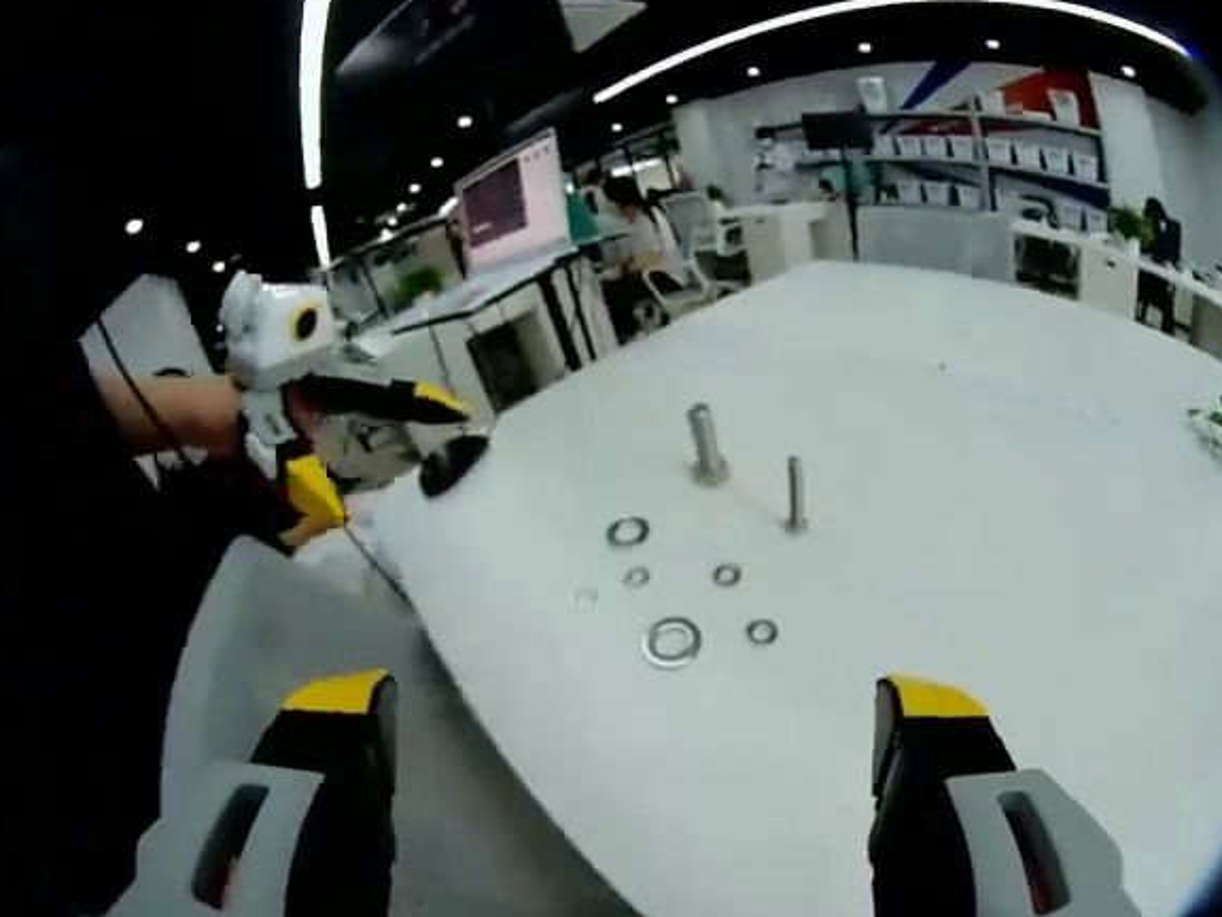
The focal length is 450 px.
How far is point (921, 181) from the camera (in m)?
2.892
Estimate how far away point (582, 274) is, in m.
2.115
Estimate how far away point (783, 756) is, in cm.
18.4
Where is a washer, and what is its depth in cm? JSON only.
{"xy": [671, 642], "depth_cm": 26.4}
